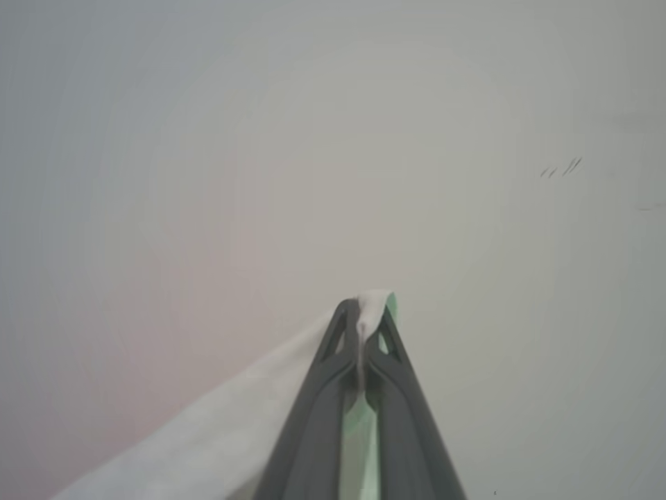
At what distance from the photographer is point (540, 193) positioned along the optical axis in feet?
1.063

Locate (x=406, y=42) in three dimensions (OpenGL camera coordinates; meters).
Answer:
(0.071, 0.202, -0.327)

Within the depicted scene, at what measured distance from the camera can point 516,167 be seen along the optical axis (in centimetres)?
32.6

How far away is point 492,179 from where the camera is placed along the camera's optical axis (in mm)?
330

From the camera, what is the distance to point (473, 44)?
31.8 centimetres

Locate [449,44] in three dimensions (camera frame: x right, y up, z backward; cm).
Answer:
(11.3, 20.0, -32.1)

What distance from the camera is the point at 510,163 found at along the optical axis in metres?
0.327

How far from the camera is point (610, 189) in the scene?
0.310 metres

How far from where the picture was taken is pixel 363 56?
331mm

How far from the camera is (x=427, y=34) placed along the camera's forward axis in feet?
1.062

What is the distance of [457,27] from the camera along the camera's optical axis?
1.047 ft
